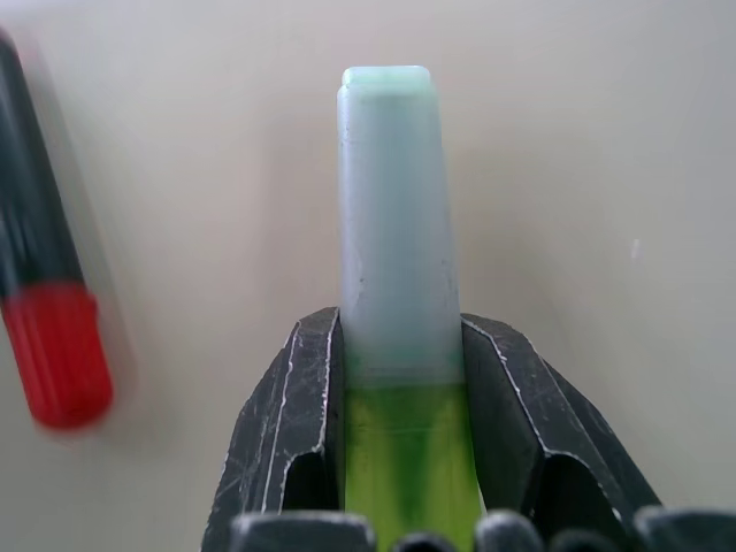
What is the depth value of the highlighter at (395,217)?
3.4 inches
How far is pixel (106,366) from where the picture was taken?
4.5 inches
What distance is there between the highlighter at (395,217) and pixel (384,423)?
1.5 inches
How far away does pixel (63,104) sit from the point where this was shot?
5.3 inches
